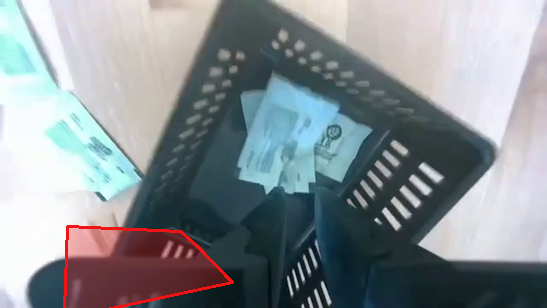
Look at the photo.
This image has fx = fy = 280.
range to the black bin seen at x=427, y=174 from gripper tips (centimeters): 6.1
